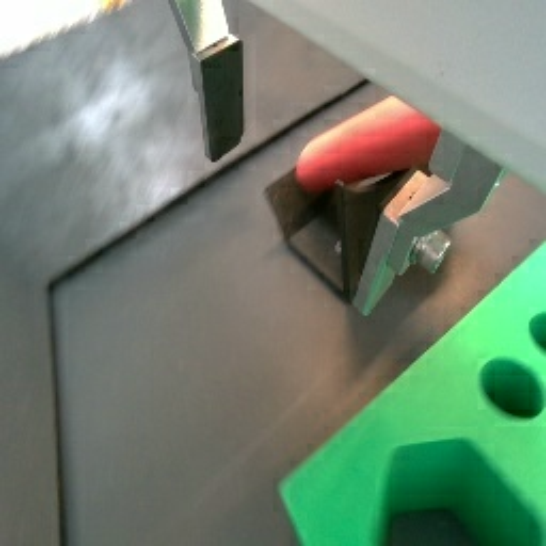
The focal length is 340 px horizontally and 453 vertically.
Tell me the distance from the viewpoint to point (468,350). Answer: The distance from the camera to point (468,350) is 146 mm.
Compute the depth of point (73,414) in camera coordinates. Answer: The distance between the lens and point (73,414) is 241 mm.
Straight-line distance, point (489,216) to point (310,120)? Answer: The Euclidean distance from point (489,216) to point (310,120) measures 247 mm.
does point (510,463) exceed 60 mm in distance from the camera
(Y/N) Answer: Y
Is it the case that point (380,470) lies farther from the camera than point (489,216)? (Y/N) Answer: N
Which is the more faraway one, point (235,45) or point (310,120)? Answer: Comparing point (235,45) with point (310,120), the object at greater depth is point (310,120).
